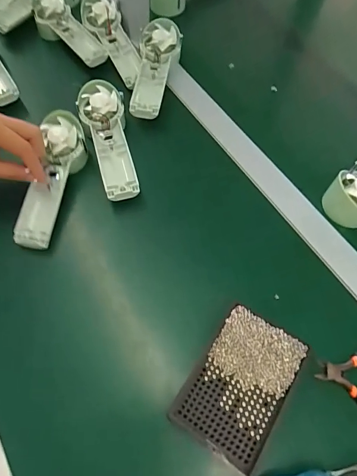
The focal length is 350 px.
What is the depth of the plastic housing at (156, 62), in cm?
53.1
